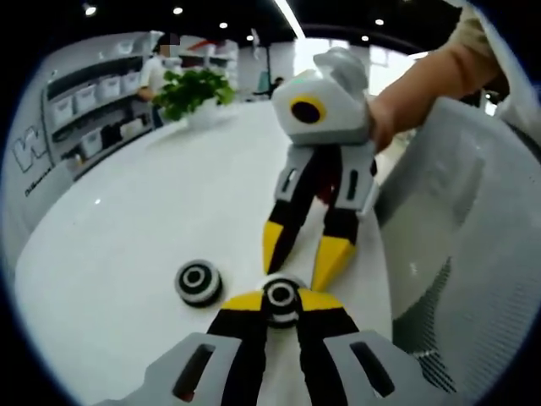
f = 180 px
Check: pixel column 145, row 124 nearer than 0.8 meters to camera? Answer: No
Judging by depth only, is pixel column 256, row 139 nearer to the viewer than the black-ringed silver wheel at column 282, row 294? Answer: No
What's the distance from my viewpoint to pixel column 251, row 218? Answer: 0.218 meters, roughly.
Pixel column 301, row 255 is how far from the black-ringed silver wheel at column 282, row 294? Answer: 0.053 meters
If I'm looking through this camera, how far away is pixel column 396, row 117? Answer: 0.175 meters or so.
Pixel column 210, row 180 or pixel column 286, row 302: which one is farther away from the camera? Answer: Pixel column 210, row 180 is more distant.
